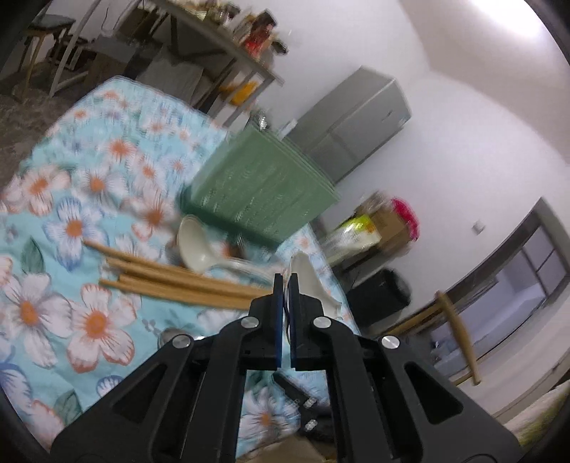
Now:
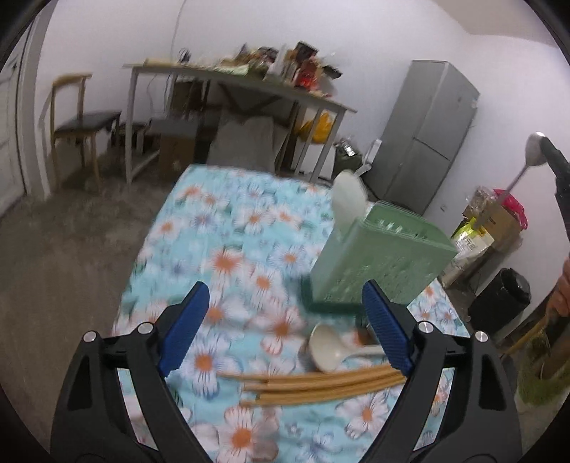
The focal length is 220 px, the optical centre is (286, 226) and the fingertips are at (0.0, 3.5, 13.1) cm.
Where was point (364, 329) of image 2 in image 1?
[235, 246]
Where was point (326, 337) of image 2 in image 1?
[195, 237]
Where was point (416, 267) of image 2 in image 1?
[294, 195]
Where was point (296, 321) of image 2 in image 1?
[170, 213]
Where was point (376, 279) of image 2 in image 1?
[253, 194]
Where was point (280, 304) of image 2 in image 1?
[158, 194]
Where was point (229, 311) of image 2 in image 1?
[110, 185]
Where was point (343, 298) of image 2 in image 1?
[219, 205]
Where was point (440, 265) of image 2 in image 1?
[318, 207]
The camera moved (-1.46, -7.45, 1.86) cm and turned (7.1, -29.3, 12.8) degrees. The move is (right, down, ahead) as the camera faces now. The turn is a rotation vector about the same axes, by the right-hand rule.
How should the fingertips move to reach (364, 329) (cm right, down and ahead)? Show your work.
Match in image 1: (235, 246)
Lens distortion: too large to triangulate
Estimated depth ≈ 25.0 cm
Right of the camera ≈ 10.2 cm
Down from the camera ≈ 13.4 cm
From the fingertips = (right, down, depth) − fingertips = (10.2, 13.4, 25.0) − (0.0, 3.5, 13.1) = (10.2, 9.9, 11.9) cm
Would the fingertips close on that exact spot? no
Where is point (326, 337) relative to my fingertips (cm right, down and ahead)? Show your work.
Match in image 1: (195, 237)
Lens distortion: too large to triangulate
Estimated depth ≈ 21.0 cm
Right of the camera ≈ 4.3 cm
Down from the camera ≈ 11.9 cm
From the fingertips = (right, down, depth) − fingertips = (4.3, 11.9, 21.0) − (0.0, 3.5, 13.1) = (4.3, 8.4, 7.9) cm
Would the fingertips close on that exact spot? no
